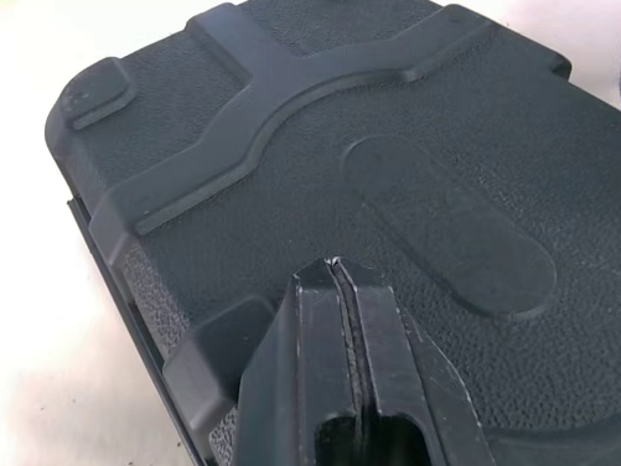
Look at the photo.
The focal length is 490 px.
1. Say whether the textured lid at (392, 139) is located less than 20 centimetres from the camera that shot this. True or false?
true
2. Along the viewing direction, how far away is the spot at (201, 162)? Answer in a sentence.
Its depth is about 13.3 centimetres.
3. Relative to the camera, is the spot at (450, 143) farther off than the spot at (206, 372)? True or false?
true
